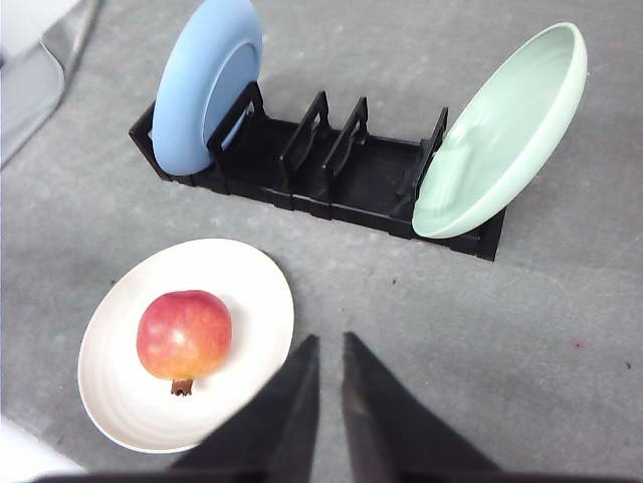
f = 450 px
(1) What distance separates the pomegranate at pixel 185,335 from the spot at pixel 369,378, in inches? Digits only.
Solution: 11.4
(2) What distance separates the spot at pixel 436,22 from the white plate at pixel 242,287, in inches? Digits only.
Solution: 18.8
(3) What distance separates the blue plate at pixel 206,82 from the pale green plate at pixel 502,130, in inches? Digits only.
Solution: 11.0
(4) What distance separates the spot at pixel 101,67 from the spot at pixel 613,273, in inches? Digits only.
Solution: 30.2
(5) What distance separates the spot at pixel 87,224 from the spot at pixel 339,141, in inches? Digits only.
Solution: 12.7
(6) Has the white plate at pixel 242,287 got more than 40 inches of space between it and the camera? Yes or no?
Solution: no
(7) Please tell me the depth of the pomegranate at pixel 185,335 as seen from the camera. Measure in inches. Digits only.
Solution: 14.0
